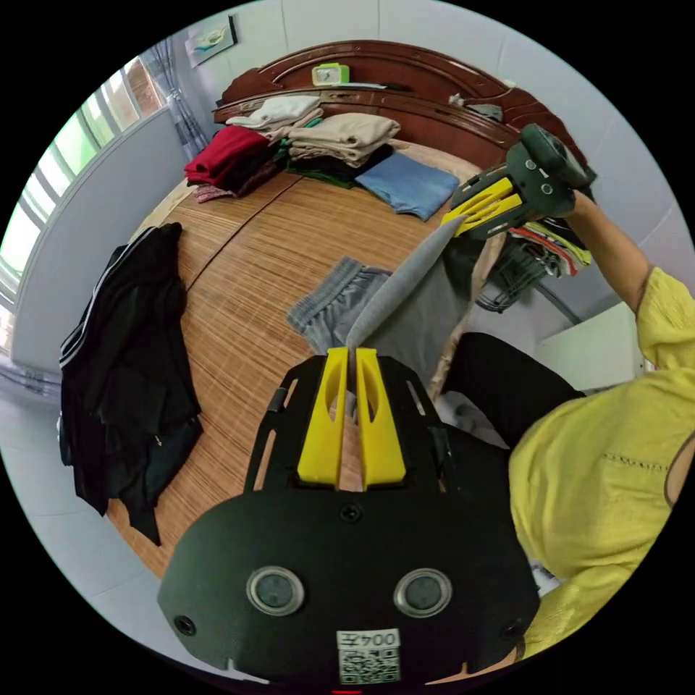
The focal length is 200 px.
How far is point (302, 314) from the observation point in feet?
1.486

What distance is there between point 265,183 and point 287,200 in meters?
0.216

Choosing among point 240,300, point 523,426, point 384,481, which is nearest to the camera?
point 384,481

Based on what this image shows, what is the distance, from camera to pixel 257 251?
0.533 meters

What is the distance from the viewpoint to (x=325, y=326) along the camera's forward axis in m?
0.449

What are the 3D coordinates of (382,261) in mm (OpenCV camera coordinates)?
(85, -250, 514)

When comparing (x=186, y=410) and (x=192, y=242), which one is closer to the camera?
(x=186, y=410)

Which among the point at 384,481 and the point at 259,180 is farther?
the point at 259,180

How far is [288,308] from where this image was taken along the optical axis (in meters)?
0.484

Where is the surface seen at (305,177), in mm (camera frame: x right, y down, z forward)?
(-184, -728, 641)

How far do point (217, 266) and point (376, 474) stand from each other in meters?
0.701

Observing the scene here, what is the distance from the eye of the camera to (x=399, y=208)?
0.553 m

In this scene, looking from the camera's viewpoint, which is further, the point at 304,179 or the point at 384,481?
the point at 304,179

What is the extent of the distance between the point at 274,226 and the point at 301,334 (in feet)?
1.329

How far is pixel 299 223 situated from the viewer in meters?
0.560

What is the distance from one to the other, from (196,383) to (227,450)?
7.50 inches

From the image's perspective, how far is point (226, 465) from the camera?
1.275 ft

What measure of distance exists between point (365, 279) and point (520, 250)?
0.790 metres

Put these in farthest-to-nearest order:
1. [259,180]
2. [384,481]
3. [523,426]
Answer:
[259,180] > [523,426] > [384,481]

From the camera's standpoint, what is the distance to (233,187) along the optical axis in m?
0.566

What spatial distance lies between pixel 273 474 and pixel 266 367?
1.394ft

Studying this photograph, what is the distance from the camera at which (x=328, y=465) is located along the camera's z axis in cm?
6.3

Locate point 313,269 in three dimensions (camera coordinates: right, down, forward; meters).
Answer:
(-0.098, -0.225, 0.511)
